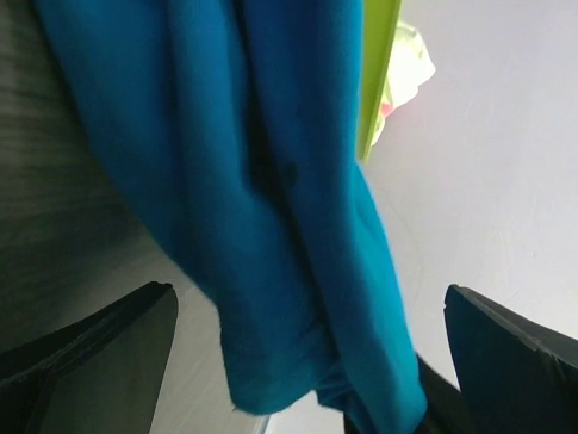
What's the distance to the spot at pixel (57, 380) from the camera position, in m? About 0.082 metres
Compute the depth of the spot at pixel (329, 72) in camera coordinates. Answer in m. About 0.097 metres
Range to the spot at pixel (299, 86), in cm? About 10.1 centimetres
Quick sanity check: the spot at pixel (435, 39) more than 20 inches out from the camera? Yes
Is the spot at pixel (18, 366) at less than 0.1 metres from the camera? Yes
